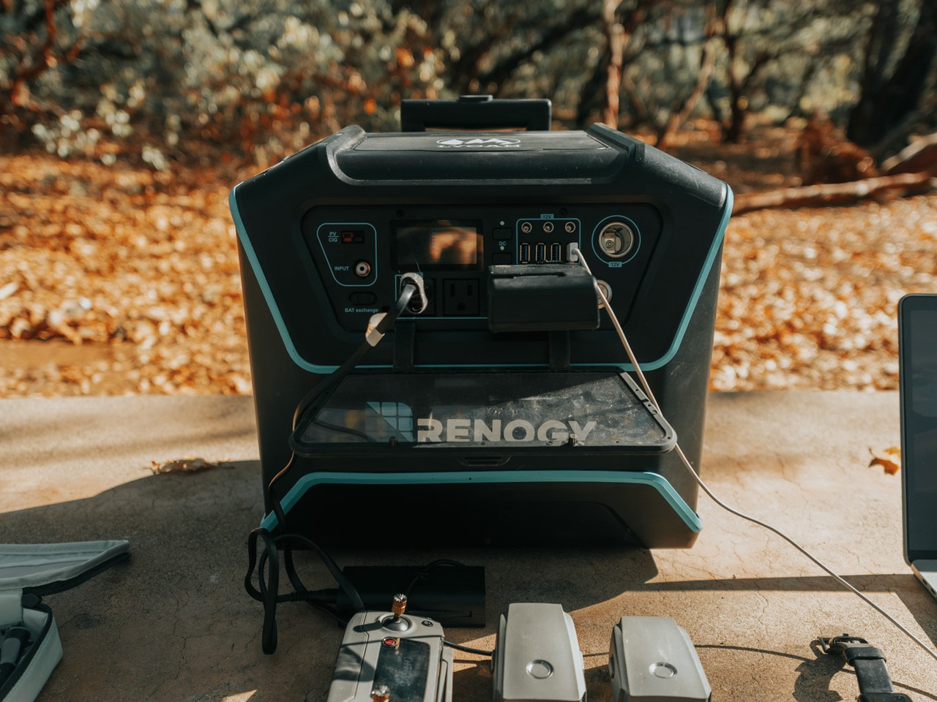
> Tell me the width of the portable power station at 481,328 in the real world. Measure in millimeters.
381 mm
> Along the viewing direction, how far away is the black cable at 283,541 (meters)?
0.978 m
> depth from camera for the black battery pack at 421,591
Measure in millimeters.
941 mm
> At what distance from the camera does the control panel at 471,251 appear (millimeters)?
939 mm
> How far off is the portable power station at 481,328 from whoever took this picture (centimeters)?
94.1 cm
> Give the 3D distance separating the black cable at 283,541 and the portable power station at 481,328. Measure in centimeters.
25.3 cm
